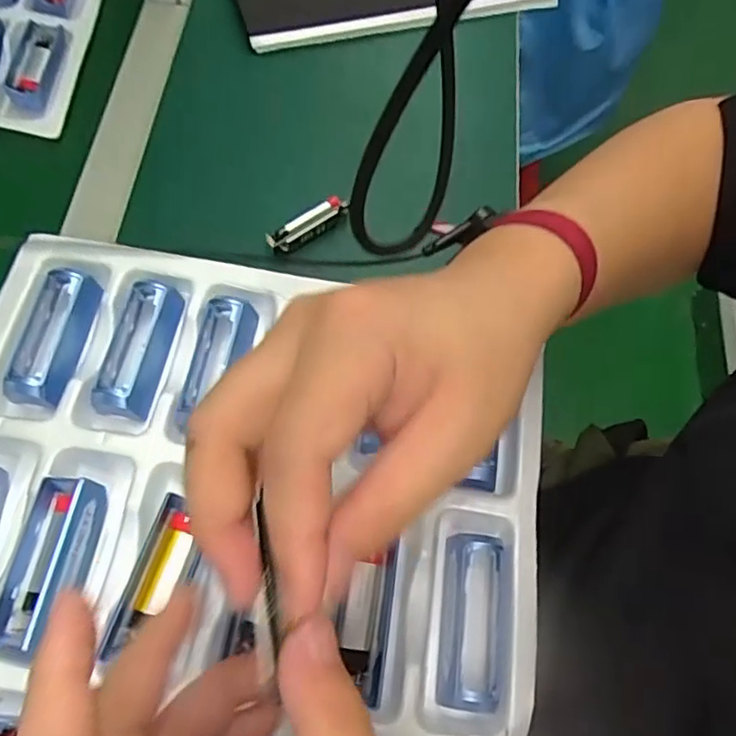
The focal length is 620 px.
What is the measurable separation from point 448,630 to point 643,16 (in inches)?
38.49

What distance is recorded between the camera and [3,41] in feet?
1.698

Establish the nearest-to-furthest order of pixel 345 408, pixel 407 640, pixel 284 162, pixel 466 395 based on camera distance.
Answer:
pixel 345 408
pixel 466 395
pixel 407 640
pixel 284 162

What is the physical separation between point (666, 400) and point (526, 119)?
1.827 feet

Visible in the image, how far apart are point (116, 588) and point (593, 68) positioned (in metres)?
1.002

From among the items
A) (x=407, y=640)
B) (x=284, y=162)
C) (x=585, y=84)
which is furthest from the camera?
(x=585, y=84)

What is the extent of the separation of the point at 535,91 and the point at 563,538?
821 millimetres

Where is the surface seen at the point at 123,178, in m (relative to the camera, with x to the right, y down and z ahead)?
(-0.278, -0.215, 0.709)

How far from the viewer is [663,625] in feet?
1.117

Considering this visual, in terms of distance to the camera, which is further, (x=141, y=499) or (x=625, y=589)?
(x=625, y=589)

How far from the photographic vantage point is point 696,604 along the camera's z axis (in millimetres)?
337

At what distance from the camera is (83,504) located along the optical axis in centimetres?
30.6

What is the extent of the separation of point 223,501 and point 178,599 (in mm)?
44

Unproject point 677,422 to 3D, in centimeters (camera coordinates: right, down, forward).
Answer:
(34.5, 6.1, 69.4)

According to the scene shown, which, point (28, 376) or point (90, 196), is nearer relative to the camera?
point (28, 376)

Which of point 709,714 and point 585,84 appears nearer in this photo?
point 709,714

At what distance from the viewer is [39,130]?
1.601 feet

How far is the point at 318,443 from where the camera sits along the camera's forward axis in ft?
0.544

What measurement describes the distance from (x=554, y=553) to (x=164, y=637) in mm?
248

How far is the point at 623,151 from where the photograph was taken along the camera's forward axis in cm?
33.7

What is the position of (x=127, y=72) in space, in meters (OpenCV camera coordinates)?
(-0.242, -0.297, 0.626)

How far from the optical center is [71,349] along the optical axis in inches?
13.94

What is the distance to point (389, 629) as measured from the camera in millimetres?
294
